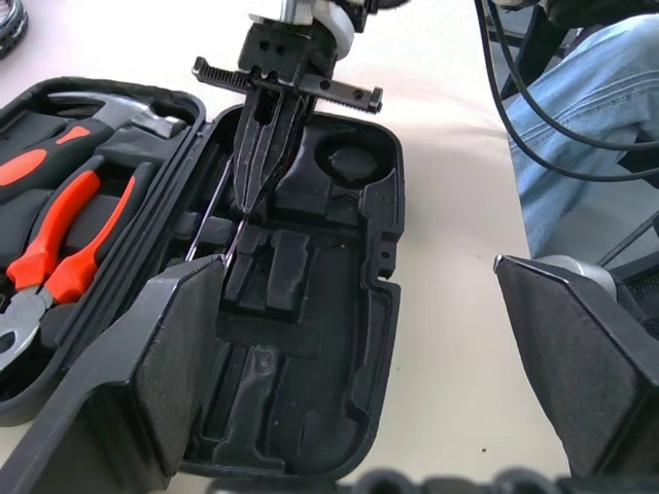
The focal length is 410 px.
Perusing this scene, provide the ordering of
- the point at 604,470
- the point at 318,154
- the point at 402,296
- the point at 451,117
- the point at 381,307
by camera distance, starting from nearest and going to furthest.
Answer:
1. the point at 604,470
2. the point at 381,307
3. the point at 402,296
4. the point at 318,154
5. the point at 451,117

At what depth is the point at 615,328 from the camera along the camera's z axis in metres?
0.064

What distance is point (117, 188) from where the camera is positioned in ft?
0.870

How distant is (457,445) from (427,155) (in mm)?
219

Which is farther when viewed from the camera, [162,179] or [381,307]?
[162,179]

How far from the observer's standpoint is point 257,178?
0.244 meters

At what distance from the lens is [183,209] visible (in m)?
0.249

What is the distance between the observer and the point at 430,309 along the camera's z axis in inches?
9.71

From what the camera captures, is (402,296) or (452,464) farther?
(402,296)

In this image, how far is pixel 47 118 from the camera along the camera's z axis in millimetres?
293

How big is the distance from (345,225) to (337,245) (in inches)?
0.58

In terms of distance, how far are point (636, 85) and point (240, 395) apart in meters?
0.790

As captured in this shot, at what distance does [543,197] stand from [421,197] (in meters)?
0.666

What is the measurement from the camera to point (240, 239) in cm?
23.7

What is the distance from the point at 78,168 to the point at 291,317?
17.1 cm

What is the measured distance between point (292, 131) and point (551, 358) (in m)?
0.204

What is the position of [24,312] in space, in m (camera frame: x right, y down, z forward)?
(-0.153, 0.033, 0.202)

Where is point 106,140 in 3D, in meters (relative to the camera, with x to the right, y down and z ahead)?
(-0.156, -0.075, 0.284)

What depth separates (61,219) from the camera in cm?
23.5

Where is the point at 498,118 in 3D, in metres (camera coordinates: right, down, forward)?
(0.155, -0.118, 0.373)

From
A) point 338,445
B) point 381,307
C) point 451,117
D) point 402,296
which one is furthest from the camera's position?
point 451,117

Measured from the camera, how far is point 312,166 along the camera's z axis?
0.279 metres
